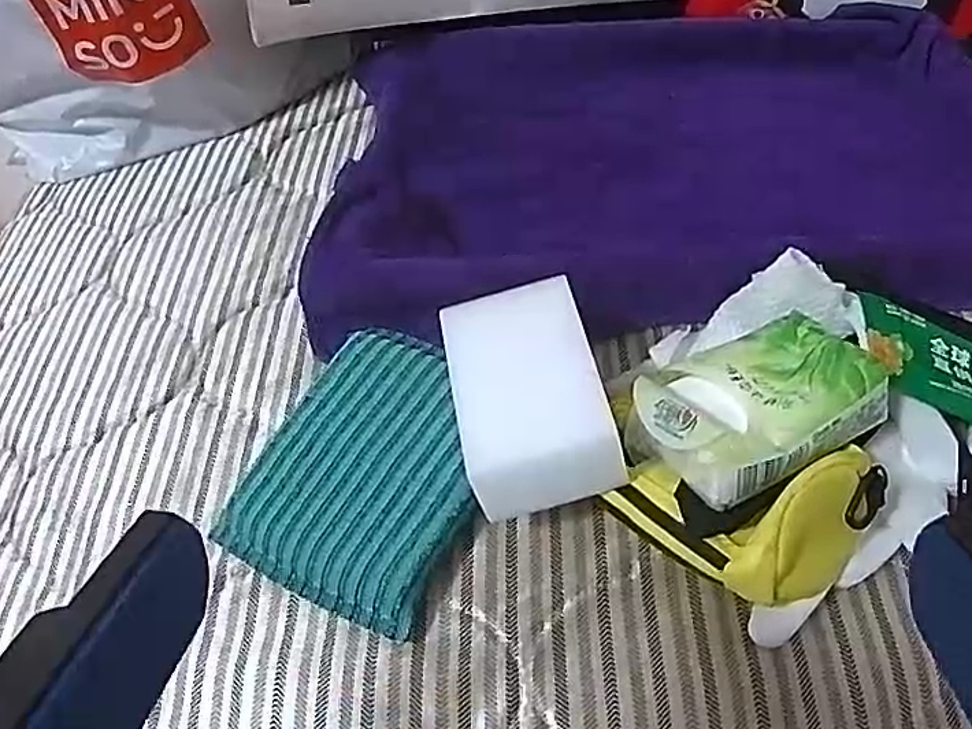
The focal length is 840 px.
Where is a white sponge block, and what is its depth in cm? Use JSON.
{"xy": [531, 398], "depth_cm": 27.7}
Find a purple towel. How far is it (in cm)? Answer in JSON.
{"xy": [686, 165], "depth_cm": 44.1}
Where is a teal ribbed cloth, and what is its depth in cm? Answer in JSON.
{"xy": [351, 493], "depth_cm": 29.0}
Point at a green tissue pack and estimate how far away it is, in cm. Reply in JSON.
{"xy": [761, 411], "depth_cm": 26.6}
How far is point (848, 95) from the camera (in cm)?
48.4
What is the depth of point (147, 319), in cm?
38.7
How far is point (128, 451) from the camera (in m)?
0.328
